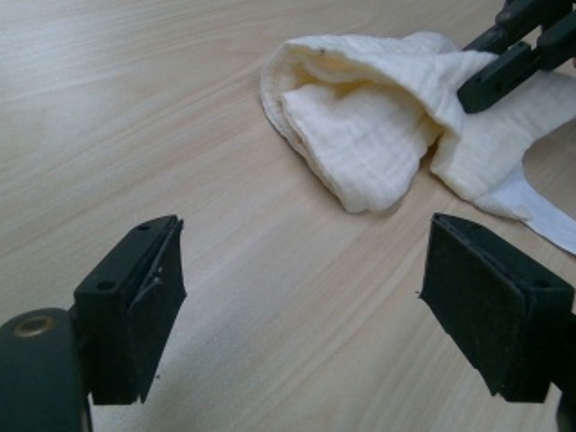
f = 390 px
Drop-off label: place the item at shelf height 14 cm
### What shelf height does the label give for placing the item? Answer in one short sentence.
The label gives a shelf height of 14 cm.

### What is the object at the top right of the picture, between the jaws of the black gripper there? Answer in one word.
Cloth

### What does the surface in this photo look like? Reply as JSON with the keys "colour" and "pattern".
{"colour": "light beige", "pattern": "wood grain"}

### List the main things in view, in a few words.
Cream cloth, black grippers, wooden tabletop

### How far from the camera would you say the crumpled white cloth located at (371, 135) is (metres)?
Close to 0.208 m.

